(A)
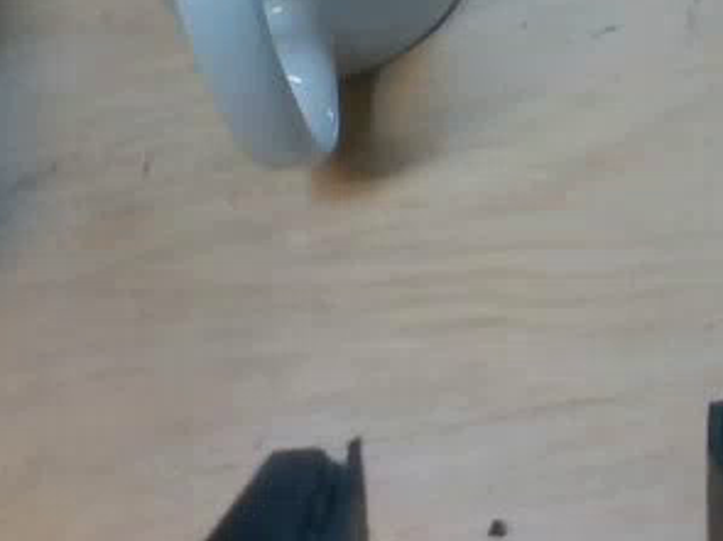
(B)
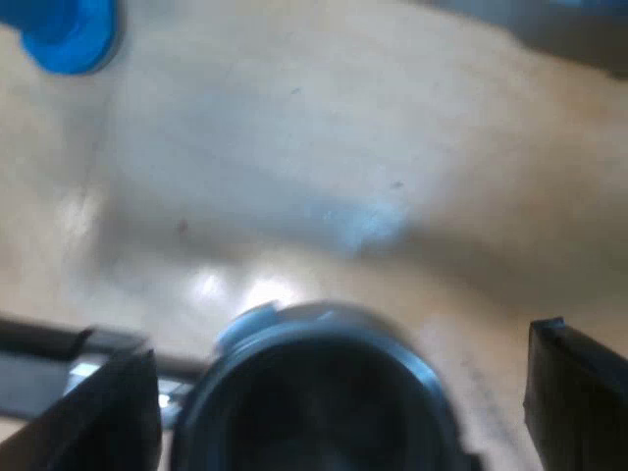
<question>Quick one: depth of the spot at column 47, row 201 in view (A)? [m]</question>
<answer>0.356 m</answer>
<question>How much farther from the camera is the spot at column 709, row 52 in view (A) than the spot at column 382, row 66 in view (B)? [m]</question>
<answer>0.071 m</answer>
